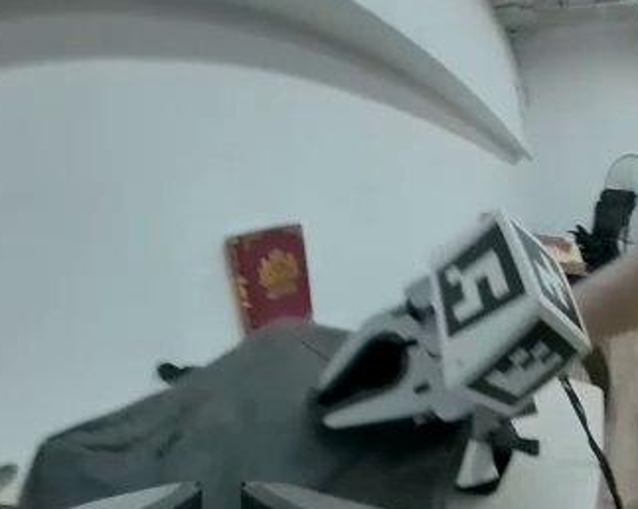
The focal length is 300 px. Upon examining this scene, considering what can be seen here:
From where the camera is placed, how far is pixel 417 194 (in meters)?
1.267

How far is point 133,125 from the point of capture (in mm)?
445

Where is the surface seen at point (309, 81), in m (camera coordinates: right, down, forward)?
(-0.005, -0.448, 0.781)

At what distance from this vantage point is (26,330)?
0.294 m

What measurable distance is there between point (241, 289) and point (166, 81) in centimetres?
41.8

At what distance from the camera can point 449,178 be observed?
1577mm

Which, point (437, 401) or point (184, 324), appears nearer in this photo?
point (437, 401)

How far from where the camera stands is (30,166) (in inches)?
12.52

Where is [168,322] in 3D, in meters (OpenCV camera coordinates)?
(-0.266, 0.115, 0.479)

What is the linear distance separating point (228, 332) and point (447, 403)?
488 millimetres

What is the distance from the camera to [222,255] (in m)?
0.574

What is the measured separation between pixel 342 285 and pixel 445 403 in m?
0.699

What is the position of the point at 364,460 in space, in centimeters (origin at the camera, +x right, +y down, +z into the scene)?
(4.7, 16.2, 21.1)

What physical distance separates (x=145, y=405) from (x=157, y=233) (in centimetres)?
30.6

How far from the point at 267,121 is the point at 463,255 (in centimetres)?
59.4

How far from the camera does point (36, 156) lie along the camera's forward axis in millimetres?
325

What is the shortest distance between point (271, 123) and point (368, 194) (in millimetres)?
403

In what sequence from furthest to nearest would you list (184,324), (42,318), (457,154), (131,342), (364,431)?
1. (457,154)
2. (184,324)
3. (131,342)
4. (42,318)
5. (364,431)

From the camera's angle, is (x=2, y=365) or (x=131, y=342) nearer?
(x=2, y=365)

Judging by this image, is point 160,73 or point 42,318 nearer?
point 42,318

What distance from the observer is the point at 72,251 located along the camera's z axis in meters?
0.361

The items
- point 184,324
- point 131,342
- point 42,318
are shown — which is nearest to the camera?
point 42,318

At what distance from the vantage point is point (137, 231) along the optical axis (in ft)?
1.463
